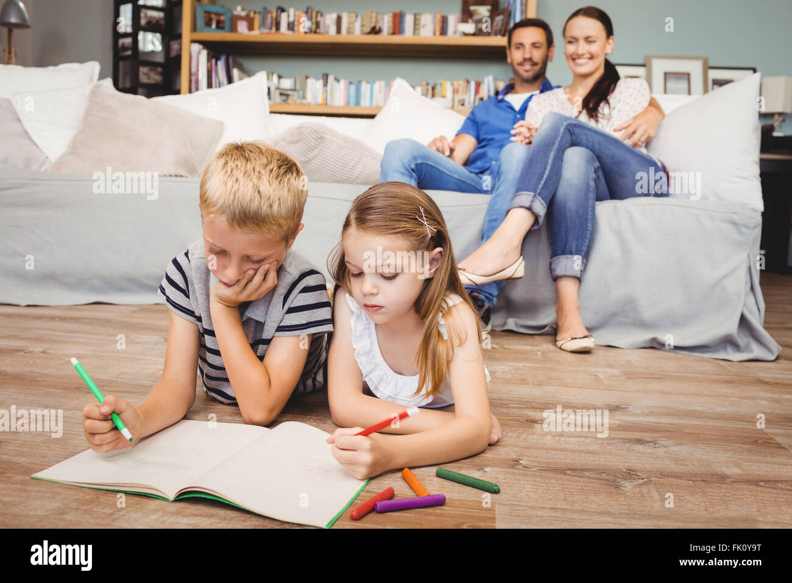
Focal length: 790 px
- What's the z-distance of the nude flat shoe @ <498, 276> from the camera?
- 261.9 cm
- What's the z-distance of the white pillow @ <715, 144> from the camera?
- 294.2 cm
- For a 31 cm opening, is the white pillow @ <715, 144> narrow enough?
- No
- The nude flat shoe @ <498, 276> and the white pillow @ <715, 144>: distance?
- 103.1 cm
